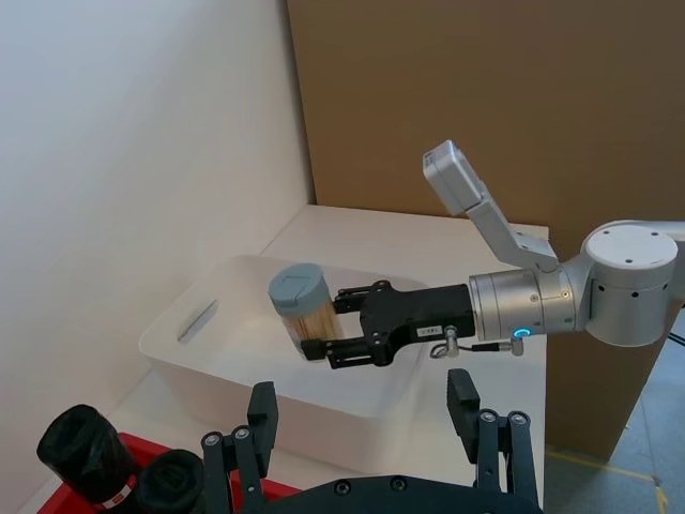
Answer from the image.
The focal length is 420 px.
the spot at pixel 301,375 depth (from camera):
0.541 meters
the spot at pixel 420,190 depth (from camera):
0.847 meters
the spot at pixel 620,122 depth (from camera):
0.658 meters
the spot at pixel 80,328 depth (from camera):
0.471 meters
the spot at pixel 106,383 depth (from camera):
0.510 meters
the spot at pixel 18,242 depth (from camera):
0.403 meters
distance from camera to the spot at pixel 257,292:
0.595 meters
straight-line distance the spot at pixel 257,292 to the spot at pixel 106,383:
0.214 meters
